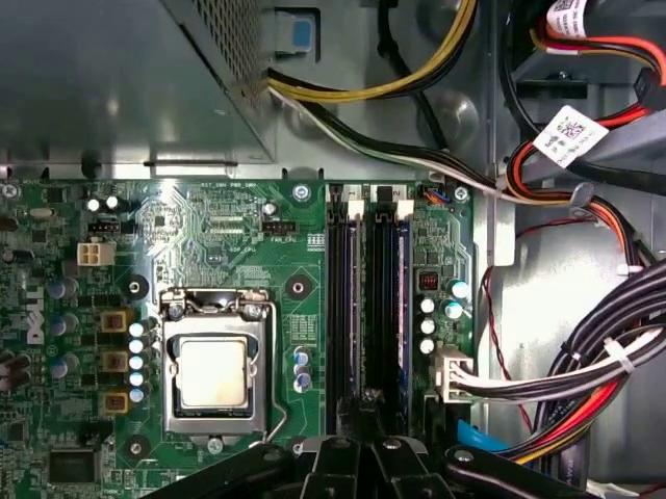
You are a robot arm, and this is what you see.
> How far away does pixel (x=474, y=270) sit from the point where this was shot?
Approx. 19.7 centimeters
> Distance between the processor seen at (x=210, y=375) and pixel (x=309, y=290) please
Approx. 5.8 centimeters
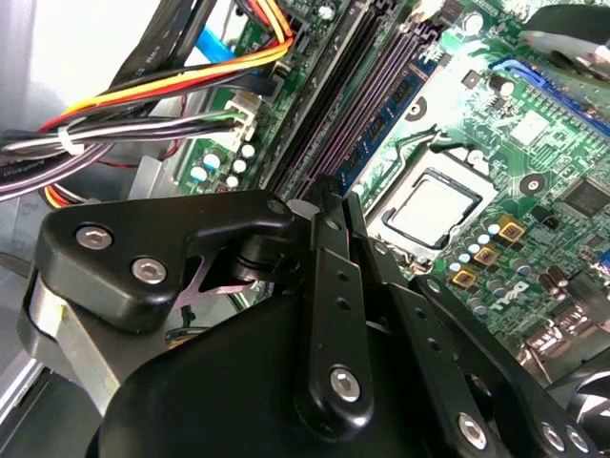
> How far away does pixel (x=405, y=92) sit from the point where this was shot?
Approx. 15.5 centimeters
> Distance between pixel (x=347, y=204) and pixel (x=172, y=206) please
Approx. 7.7 centimeters
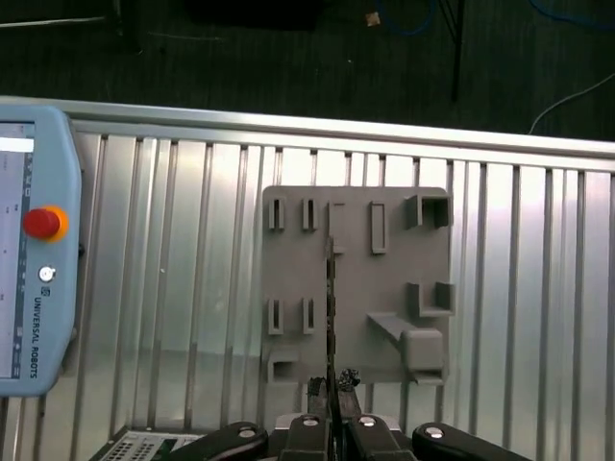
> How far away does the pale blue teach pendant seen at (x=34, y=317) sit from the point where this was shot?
Approx. 37.5 centimeters
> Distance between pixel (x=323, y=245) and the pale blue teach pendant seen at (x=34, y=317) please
Approx. 30.2 centimeters
